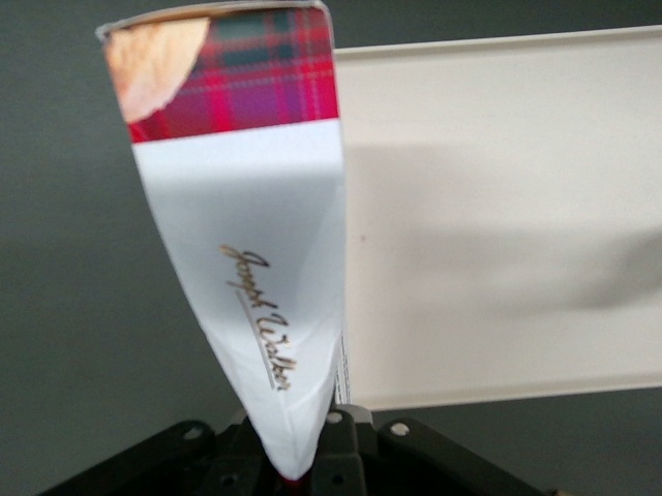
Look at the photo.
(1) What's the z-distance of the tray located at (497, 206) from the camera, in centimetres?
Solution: Along the camera's viewing axis, the tray located at (497, 206) is 29.6cm out.
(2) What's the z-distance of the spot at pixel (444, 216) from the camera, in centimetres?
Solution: Along the camera's viewing axis, the spot at pixel (444, 216) is 29.7cm out.
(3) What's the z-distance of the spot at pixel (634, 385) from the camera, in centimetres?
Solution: Along the camera's viewing axis, the spot at pixel (634, 385) is 33.2cm out.
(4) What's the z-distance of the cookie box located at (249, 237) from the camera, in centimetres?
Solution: Along the camera's viewing axis, the cookie box located at (249, 237) is 8.5cm out.
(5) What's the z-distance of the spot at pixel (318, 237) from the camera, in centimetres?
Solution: Along the camera's viewing axis, the spot at pixel (318, 237) is 8.9cm out.
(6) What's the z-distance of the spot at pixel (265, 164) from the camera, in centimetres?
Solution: Along the camera's viewing axis, the spot at pixel (265, 164) is 8.1cm out.
